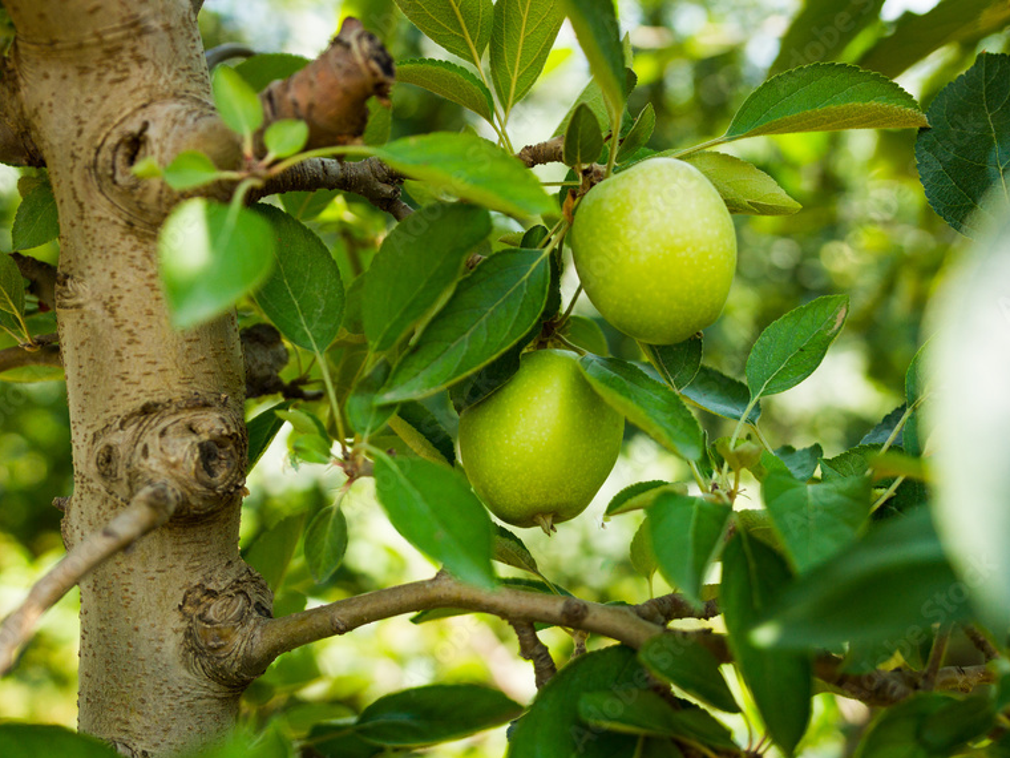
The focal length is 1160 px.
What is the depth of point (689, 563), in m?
0.37
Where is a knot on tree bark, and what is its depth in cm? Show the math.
Pixel: (176, 454)
Edges: (92, 450), (246, 455)
Size in the image = √((246 − 92)² + (455 − 450)²) = 154 px
Actual size ≈ 5.9 cm
Distance from the camera = focal length × actual size ÷ size in the image = 1160 × 5.9 ÷ 154 = 44.4 cm
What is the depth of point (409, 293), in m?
0.43
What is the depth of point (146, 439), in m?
0.44
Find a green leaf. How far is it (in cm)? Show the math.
Pixel: (756, 664)
Edges: (738, 533), (794, 754)
Size in the image = √((794 − 738)² + (754 − 533)²) = 228 px
Actual size ≈ 7.4 cm
Distance from the camera = focal length × actual size ÷ size in the image = 1160 × 7.4 ÷ 228 = 37.6 cm
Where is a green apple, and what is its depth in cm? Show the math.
Pixel: (655, 250)
Edges: (642, 162), (670, 343)
Size in the image = √((670 − 642)² + (343 − 162)²) = 183 px
Actual size ≈ 7.3 cm
Distance from the camera = focal length × actual size ÷ size in the image = 1160 × 7.3 ÷ 183 = 46.3 cm
